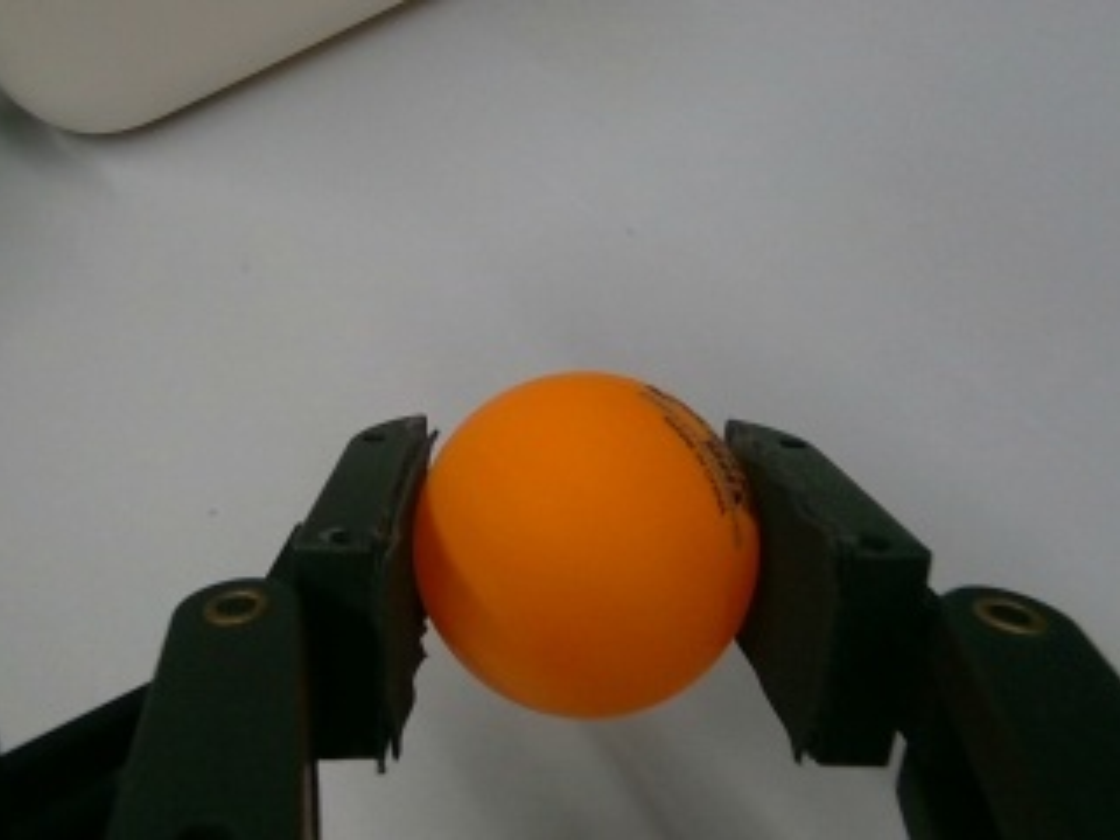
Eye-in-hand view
[request] Hey, how wide's the orange ball?
[reply] 3.6 cm
